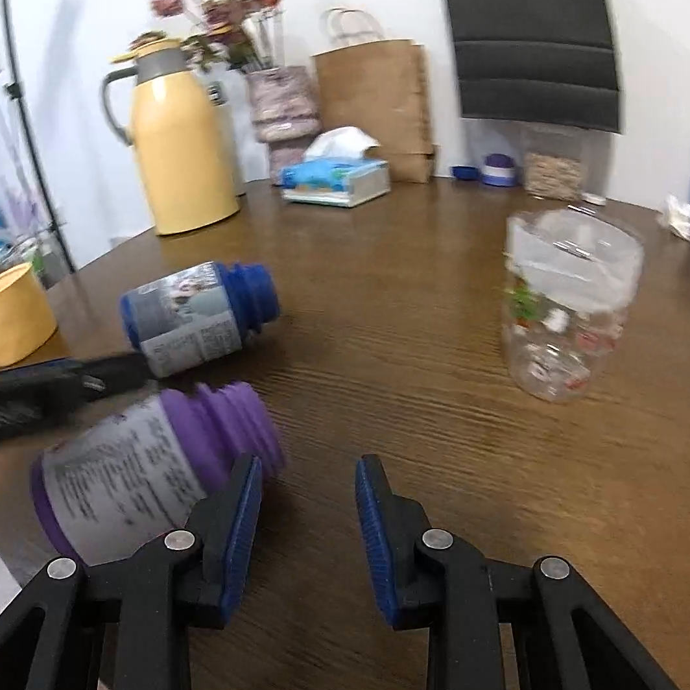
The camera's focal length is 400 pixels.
need width of the blue-capped bottle at column 185, row 320
(in cm) Format: JSON
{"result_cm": 6.0}
Seen from the camera, which is farther off, the purple bottle at column 124, row 483 or the blue-capped bottle at column 185, row 320? Format: JSON
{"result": "blue-capped bottle"}
How big is the blue-capped bottle at column 185, row 320 along its longest side, in cm? Format: JSON
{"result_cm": 9.7}
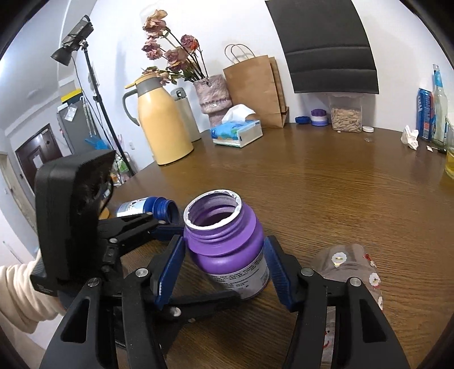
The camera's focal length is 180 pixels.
need width of the purple bottle at column 224, row 236
(in cm) Format: JSON
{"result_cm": 5.4}
